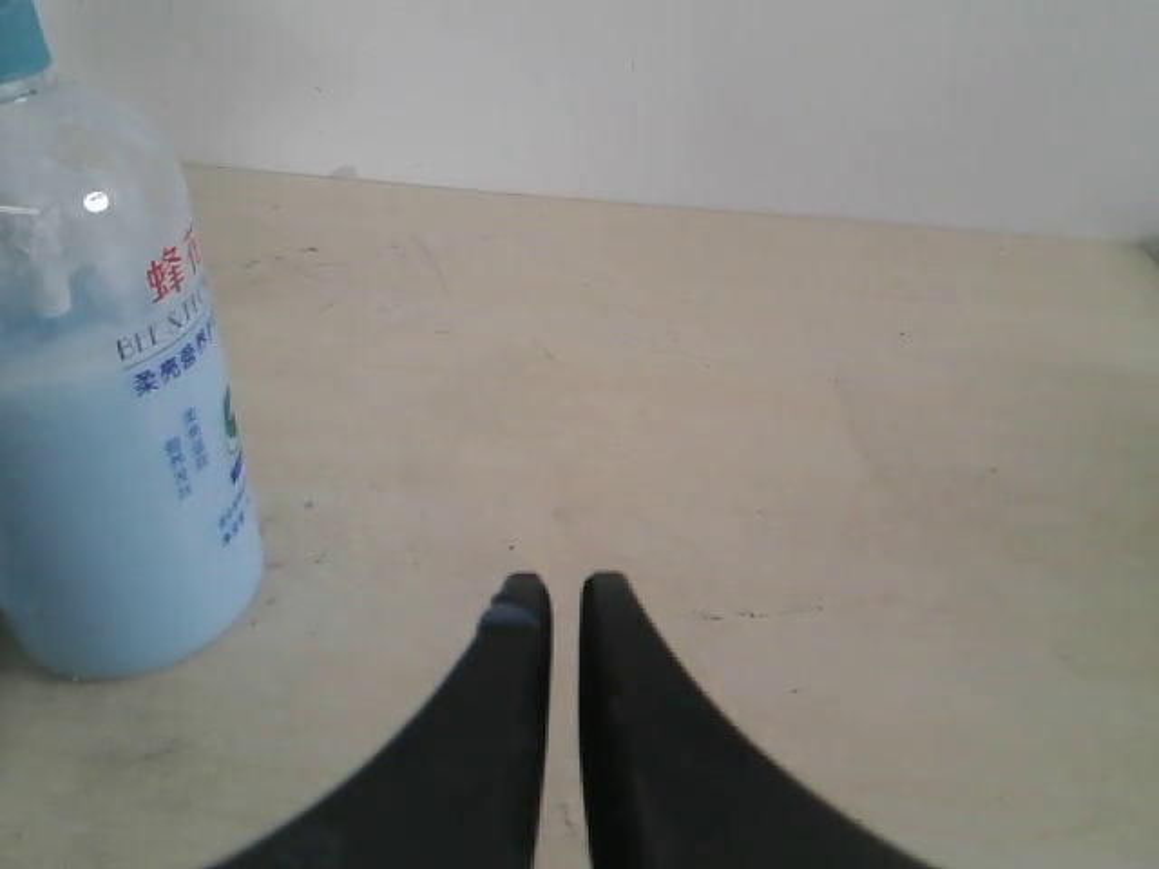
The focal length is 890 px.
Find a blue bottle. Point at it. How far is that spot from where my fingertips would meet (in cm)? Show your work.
Where the fingertips would meet: at (572, 635), depth ≈ 12.0 cm
Blue bottle: at (131, 542), depth ≈ 26.9 cm
Ahead = object depth - fingertip depth = 26.9 - 12.0 = 14.9 cm
Right of the fingertips ≈ -13.3 cm
Down from the fingertips ≈ 1.1 cm
Straight-line distance = √(ahead² + right² + down²) = √(14.9² + (-13.3)² + 1.1²) = 20.0 cm
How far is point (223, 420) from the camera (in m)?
0.28
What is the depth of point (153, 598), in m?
0.28
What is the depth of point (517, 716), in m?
0.08
